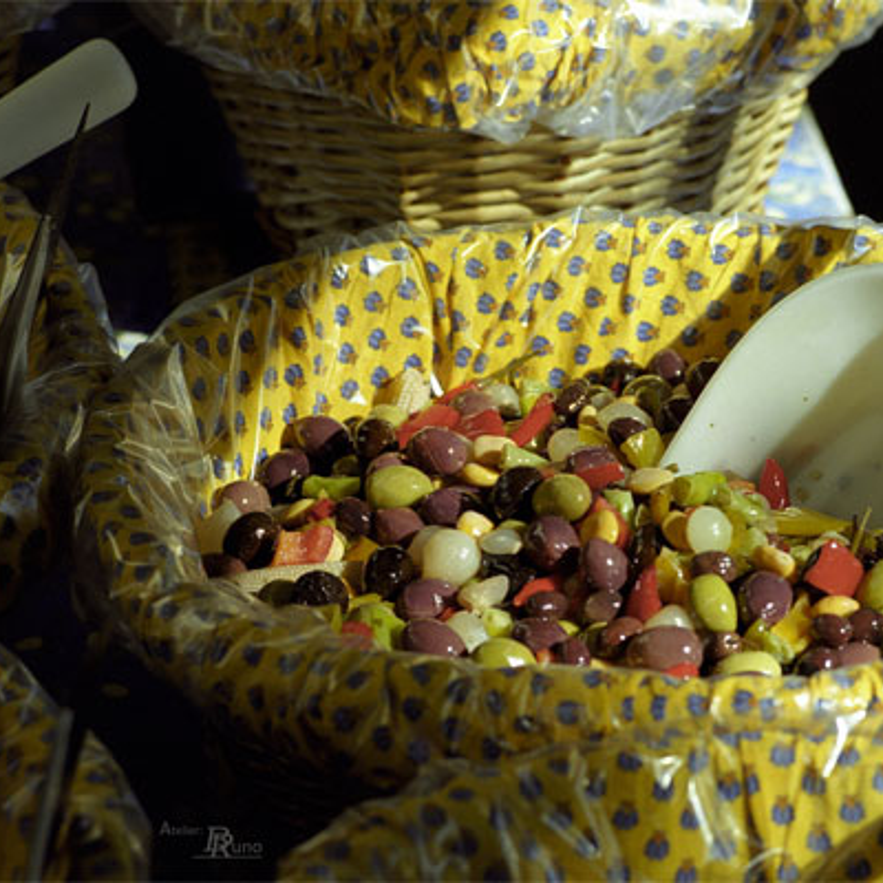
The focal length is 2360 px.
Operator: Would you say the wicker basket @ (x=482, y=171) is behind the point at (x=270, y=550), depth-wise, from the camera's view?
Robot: yes
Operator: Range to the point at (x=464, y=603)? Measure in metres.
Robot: ~0.868 metres
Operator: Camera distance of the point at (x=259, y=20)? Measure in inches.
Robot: ~38.3 inches
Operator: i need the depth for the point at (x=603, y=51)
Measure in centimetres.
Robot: ~95.5 centimetres
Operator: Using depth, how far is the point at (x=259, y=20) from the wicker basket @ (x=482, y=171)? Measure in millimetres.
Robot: ~119 millimetres
